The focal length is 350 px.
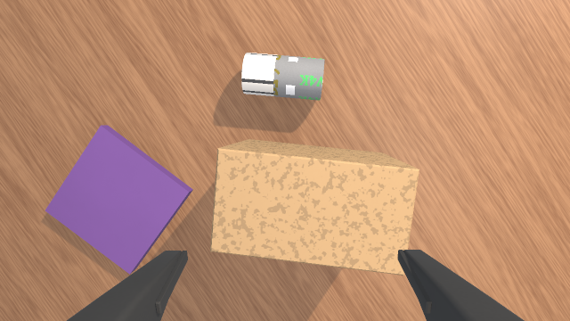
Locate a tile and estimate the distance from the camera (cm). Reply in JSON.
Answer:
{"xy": [118, 199], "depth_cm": 24.6}

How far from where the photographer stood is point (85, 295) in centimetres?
26.6

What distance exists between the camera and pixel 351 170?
6.19 inches

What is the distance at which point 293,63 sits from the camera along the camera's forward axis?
212 mm

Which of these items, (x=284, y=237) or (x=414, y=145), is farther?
(x=414, y=145)

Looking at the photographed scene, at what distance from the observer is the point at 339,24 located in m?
0.23

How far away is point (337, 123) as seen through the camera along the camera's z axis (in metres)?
0.24

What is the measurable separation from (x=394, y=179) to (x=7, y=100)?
27.5cm

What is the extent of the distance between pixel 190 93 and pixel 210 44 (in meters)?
0.04

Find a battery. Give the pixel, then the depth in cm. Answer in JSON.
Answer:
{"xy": [282, 76], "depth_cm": 21.1}

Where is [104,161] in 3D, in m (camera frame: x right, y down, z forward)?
(-0.127, 0.001, 0.244)

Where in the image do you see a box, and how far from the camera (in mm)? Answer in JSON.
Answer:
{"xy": [313, 205], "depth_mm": 160}

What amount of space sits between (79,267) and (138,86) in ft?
0.48

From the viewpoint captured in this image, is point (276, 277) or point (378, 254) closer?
point (378, 254)

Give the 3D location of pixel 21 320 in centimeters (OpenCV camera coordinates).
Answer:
(-20.7, 12.6, 27.3)

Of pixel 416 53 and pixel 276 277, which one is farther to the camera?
pixel 276 277

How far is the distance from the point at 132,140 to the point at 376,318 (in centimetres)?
21.8

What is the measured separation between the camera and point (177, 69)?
24.2 cm

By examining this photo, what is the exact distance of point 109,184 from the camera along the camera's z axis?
245 millimetres

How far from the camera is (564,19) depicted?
0.720 ft
